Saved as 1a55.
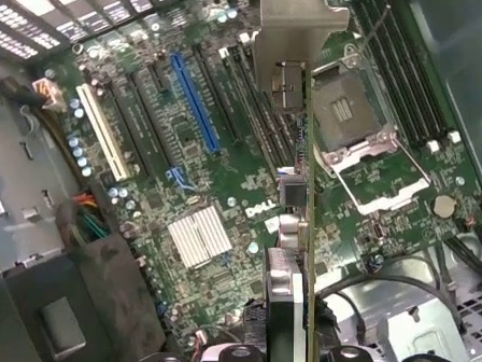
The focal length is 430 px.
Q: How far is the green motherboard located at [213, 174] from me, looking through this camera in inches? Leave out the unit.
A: 14.3
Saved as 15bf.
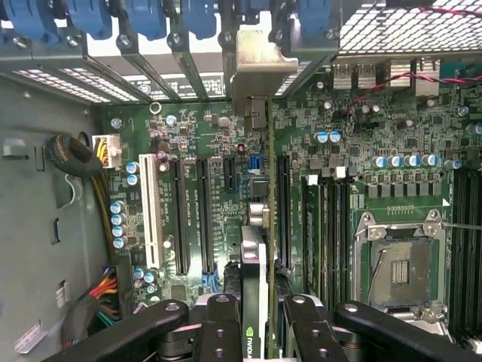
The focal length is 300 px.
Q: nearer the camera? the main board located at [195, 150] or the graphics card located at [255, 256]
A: graphics card
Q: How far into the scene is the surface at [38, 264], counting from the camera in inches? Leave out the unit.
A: 6.2
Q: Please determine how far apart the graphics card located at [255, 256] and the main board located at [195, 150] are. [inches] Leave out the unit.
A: 4.7
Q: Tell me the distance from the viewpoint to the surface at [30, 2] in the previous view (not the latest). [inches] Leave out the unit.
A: 11.3
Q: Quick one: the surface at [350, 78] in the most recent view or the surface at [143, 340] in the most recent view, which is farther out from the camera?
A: surface at [350, 78] in the most recent view
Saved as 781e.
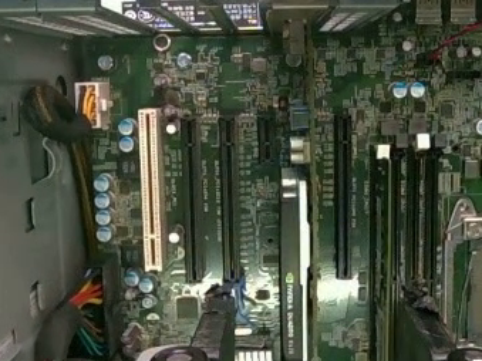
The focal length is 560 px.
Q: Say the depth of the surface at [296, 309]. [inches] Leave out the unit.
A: 9.7
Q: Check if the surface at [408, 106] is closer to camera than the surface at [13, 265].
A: No
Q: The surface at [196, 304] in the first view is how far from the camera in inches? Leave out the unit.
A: 14.4
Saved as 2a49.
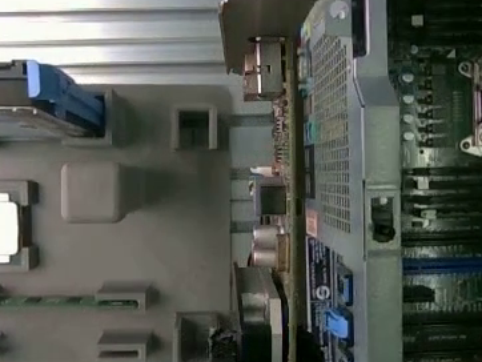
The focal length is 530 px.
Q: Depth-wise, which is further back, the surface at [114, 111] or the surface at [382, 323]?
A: surface at [114, 111]
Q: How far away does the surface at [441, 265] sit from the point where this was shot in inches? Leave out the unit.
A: 14.6
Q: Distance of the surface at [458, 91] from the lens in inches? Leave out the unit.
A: 14.7
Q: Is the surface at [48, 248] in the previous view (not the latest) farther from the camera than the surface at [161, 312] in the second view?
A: Yes
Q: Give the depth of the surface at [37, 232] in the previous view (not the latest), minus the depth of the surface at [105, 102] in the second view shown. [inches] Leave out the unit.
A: 2.0
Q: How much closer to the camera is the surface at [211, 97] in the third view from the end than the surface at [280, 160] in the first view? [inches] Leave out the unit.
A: 5.4
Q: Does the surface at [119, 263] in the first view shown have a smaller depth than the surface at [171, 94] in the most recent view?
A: Yes
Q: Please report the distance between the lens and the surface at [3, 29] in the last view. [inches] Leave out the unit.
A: 15.0
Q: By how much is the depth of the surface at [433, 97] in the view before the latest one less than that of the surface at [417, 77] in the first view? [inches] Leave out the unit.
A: 2.4
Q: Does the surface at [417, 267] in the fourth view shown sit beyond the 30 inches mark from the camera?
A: No
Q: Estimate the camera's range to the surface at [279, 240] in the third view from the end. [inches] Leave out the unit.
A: 9.3
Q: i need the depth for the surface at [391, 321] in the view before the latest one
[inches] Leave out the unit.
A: 12.3
